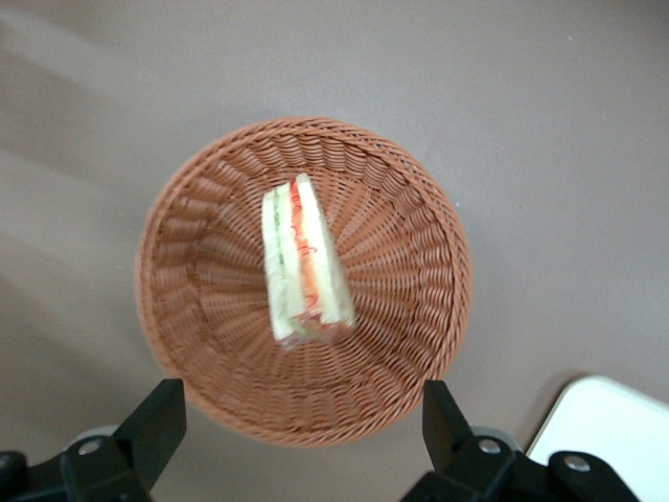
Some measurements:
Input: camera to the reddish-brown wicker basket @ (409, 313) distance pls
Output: roughly 398 mm
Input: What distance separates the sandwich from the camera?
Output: roughly 305 mm
